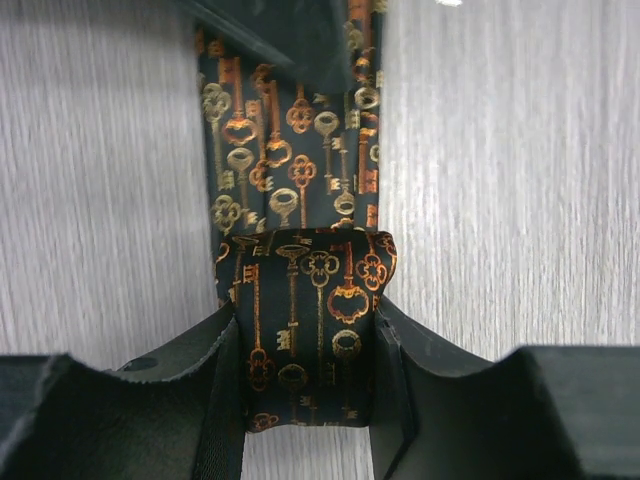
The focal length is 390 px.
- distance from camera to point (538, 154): 15.8 centimeters
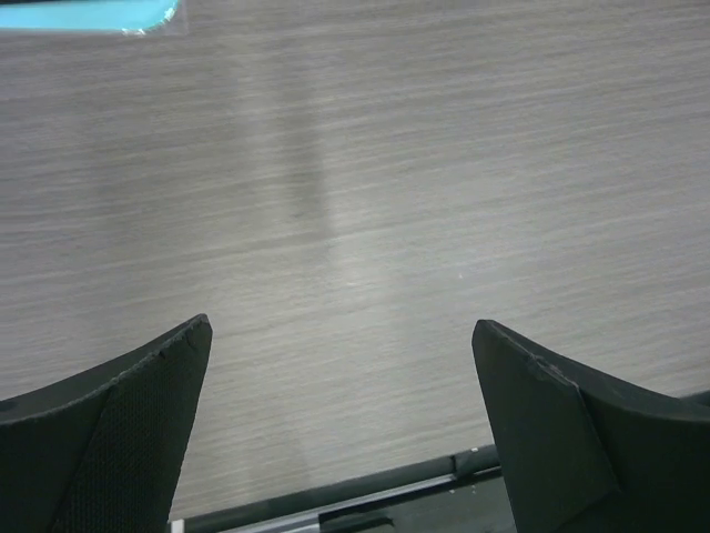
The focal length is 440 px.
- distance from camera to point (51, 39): 28.4 centimeters
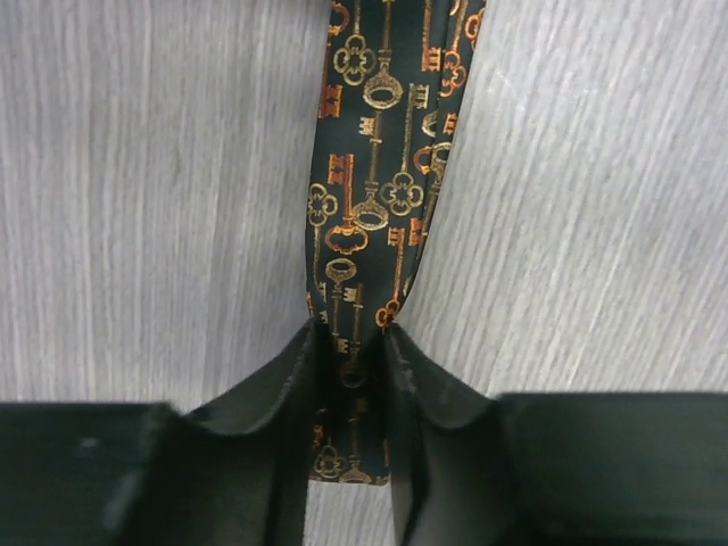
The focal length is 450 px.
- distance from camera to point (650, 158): 12.5 centimeters
